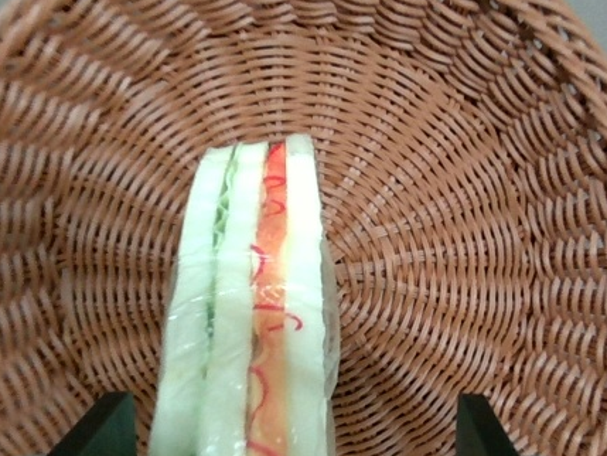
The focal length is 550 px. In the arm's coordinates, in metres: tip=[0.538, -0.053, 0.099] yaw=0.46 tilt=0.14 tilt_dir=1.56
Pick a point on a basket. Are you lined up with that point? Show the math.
Basket: pixel (498, 230)
Spot straight below the gripper: (299, 402)
Offset right in the image ≈ 0.093 m
Offset up in the image ≈ 0.046 m
Image right, in the arm's axes = (cos(yaw), sin(yaw)) = (cos(0.46), sin(0.46)) = (0.896, 0.444)
Image up, in the arm's axes = (-sin(yaw), cos(yaw)) = (-0.444, 0.896)
Move = offset right × image right + offset up × image up = 0.093 × (0.896, 0.444) + 0.046 × (-0.444, 0.896) = (0.063, 0.083) m
Goal = tip + move = (0.538, -0.053) + (0.063, 0.083) = (0.601, 0.030) m
Distance to move = √(0.063² + 0.083²) = 0.104 m
Lined up (within 0.02 m)? 0.104 ≥ 0.02, so no
